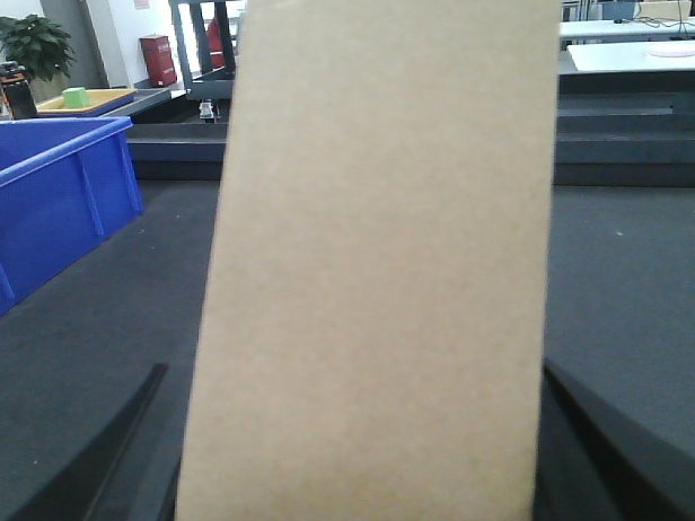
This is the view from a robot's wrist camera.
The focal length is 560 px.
Do you think the spot at column 176, row 281 or the spot at column 546, row 144 is closer to the camera?

spot at column 546, row 144

Kindly provide the distance between the plain tan cardboard box at pixel column 378, row 275 and the spot at column 345, row 323. Use cm. Just the number.

0.9

Tell me the distance between the camera and the plain tan cardboard box at pixel column 378, row 275. Use cm. Just the number.

8.3

What's the length of the vector from the spot at column 42, row 380 to the spot at column 546, row 144? Use cm. Just the number.

68.2

